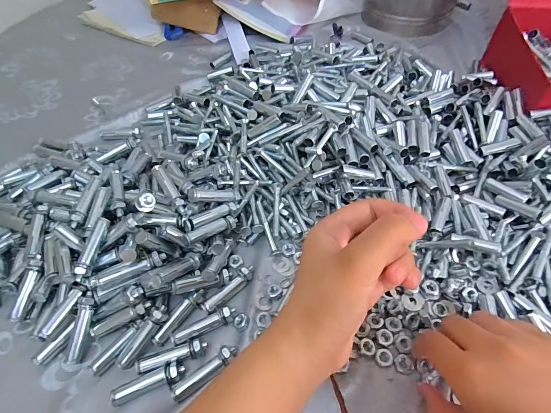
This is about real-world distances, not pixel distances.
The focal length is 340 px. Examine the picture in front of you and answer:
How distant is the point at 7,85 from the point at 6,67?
0.053 m

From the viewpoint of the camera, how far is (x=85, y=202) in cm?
31.2

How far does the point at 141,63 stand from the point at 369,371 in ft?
1.742

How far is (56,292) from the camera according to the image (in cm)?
29.5

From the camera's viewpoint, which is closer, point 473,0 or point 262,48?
point 262,48

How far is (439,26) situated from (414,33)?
0.158ft

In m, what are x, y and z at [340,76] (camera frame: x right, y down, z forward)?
(0.084, -0.168, 0.441)

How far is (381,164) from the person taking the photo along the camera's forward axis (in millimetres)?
360

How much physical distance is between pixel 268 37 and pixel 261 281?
0.419 metres

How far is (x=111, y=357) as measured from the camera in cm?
26.8

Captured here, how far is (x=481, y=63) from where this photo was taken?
49.7 centimetres

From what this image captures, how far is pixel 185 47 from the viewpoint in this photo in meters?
0.555

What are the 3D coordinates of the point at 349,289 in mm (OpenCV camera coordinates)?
(40, 44, 183)

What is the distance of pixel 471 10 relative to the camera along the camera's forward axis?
1.987ft

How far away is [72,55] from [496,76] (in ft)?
2.090

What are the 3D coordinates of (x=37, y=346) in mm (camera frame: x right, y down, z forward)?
(-193, 114, 277)

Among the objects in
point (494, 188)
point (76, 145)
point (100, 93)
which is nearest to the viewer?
point (494, 188)

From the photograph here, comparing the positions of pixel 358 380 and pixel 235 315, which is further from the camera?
pixel 235 315

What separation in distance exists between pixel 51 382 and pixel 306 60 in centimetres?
44.8

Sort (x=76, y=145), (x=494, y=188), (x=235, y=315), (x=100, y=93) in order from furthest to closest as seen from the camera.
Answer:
(x=100, y=93)
(x=76, y=145)
(x=494, y=188)
(x=235, y=315)

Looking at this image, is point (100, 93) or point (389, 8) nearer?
point (100, 93)

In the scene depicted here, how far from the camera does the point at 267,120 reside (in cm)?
38.1

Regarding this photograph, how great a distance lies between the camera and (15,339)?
0.287 meters
